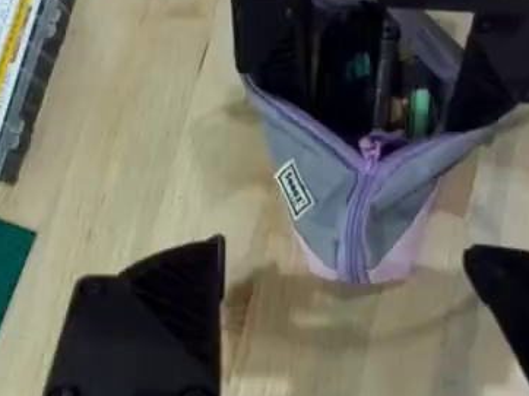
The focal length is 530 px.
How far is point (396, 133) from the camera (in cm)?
36.4
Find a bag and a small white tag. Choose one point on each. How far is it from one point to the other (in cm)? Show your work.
Bag: at (357, 192), depth ≈ 31.7 cm
Small white tag: at (295, 192), depth ≈ 36.5 cm
Difference across the image ≈ 3.0 cm
Depth difference = 36.5 - 31.7 = 4.8 cm
Distance = √(difference across the image² + depth difference²) = √(3.0² + 4.8²) = 5.7 cm
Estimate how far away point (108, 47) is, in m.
0.476
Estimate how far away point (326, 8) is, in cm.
40.1
